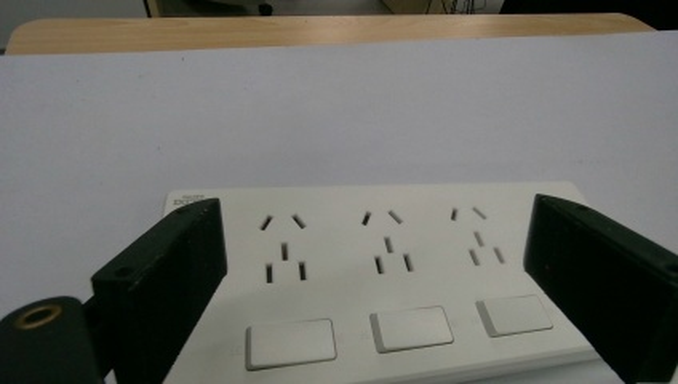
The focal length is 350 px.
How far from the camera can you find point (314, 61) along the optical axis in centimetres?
28.2

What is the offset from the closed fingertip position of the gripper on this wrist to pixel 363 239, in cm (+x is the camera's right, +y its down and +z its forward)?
(0.1, 1.3, 3.6)

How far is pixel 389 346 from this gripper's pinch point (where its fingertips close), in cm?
4.7

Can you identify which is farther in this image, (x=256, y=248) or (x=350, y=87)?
(x=350, y=87)

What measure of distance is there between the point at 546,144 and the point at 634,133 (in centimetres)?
9.7

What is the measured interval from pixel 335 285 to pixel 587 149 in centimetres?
24.0

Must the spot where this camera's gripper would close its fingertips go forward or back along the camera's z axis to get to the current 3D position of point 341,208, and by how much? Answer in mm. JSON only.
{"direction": "forward", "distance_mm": 45}

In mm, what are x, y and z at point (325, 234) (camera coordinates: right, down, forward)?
(-6, 18, 148)

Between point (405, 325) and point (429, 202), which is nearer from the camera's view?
point (405, 325)

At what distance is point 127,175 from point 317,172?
0.334ft

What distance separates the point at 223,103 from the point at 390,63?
0.490 ft

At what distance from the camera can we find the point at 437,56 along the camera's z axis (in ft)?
1.049

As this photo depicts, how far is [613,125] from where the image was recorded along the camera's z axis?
29.1cm

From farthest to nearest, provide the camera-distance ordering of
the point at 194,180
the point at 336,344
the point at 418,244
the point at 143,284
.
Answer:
the point at 194,180 > the point at 418,244 > the point at 336,344 > the point at 143,284

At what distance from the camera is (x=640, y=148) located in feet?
0.903

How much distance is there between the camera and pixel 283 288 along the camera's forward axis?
0.427 feet

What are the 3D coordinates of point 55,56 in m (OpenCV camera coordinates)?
(-0.194, -0.092, 0.235)

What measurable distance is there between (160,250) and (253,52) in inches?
9.56

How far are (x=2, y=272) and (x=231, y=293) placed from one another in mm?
100

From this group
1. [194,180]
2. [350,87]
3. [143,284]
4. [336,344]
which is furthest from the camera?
[350,87]

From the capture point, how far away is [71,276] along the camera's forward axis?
0.475 ft

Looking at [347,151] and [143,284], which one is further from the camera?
[347,151]

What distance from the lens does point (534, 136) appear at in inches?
10.32

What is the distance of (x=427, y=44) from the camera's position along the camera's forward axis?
335 millimetres

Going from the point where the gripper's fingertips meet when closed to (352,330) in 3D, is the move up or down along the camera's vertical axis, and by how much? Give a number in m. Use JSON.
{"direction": "down", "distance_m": 0.042}

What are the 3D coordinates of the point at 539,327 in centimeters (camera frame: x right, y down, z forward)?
(7.9, 5.3, 13.5)

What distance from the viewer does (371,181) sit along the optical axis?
0.206m
